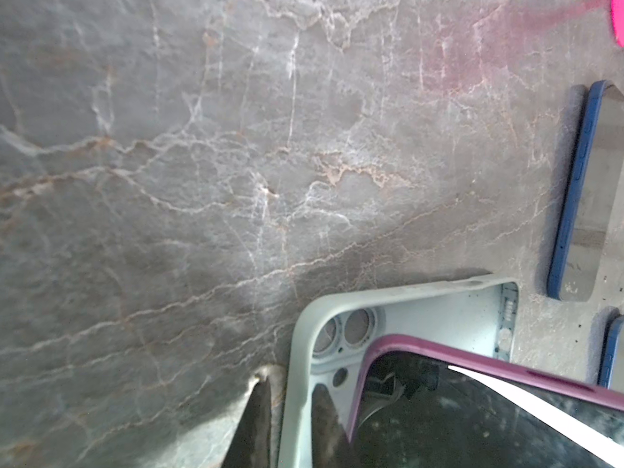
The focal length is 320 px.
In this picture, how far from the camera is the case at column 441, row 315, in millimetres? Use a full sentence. Along the camera's viewing axis, the case at column 441, row 315 is 157 mm out.
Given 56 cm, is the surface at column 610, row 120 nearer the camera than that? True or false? true
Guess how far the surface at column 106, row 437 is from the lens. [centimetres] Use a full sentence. In camera coordinates, the surface at column 106, row 437 has a depth of 8.1 cm.
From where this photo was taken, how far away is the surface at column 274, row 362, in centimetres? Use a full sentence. The surface at column 274, row 362 lies at roughly 10.9 cm from the camera.
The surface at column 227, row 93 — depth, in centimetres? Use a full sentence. The distance between the lens and the surface at column 227, row 93 is 8.5 cm.
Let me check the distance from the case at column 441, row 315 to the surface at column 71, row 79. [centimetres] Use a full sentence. The case at column 441, row 315 and the surface at column 71, row 79 sit about 16.2 cm from each other.
